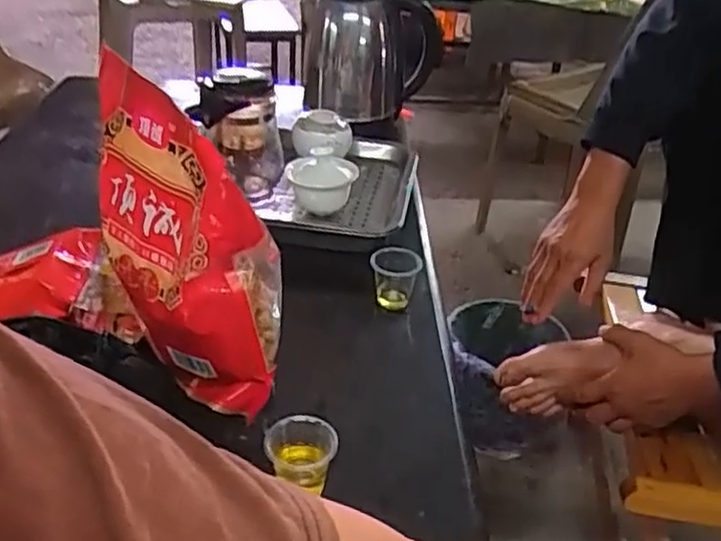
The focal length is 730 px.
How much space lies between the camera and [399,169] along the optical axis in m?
0.952

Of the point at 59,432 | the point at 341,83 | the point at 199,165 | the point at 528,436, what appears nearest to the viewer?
the point at 59,432

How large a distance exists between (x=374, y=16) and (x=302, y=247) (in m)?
0.394

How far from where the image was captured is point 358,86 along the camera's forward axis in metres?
1.154

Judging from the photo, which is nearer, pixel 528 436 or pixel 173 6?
pixel 528 436

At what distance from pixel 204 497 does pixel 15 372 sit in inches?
3.10

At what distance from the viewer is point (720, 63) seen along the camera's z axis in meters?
0.797

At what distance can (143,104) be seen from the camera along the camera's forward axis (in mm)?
491

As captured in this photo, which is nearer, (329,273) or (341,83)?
(329,273)

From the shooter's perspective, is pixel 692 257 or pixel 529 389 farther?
pixel 692 257

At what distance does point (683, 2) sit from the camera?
763 millimetres

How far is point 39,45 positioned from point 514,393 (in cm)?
217.9

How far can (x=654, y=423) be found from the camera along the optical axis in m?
0.791

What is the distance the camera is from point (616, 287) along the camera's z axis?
1122mm

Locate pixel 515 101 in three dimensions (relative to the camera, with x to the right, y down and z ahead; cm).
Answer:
(33.0, -35.9, 155.4)

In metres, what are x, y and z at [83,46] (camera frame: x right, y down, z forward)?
(-0.909, -0.735, 2.452)

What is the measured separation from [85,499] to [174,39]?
2.654 metres

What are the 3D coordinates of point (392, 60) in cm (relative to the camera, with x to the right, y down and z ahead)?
(4.8, -31.2, 109.5)

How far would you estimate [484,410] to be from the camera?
1.208m

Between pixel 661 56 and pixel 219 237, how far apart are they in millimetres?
605

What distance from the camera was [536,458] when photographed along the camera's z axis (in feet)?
4.135

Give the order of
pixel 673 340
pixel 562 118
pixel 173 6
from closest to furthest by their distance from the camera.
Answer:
pixel 673 340 < pixel 562 118 < pixel 173 6

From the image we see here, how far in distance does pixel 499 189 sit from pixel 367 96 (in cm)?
99.8
